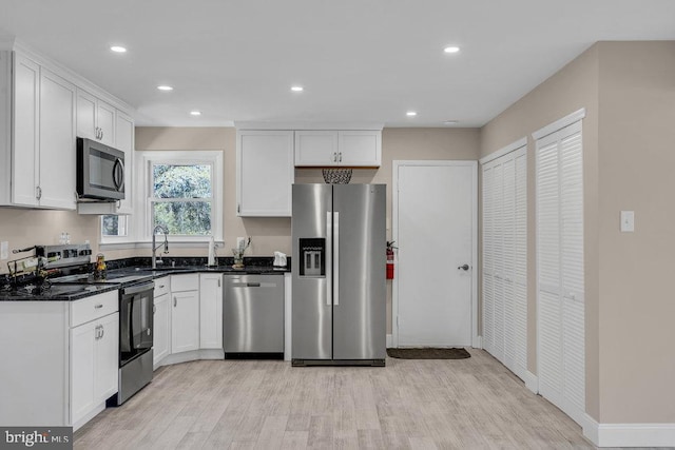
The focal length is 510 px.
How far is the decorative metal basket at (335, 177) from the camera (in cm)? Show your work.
Endpoints: (322, 175), (352, 175)
Actual span ≈ 32.5 cm
Apparent span = 352 - 322 = 30 px
Depth = focal length * actual span / apparent span = 510 * 32.5 / 30 = 552.5 cm
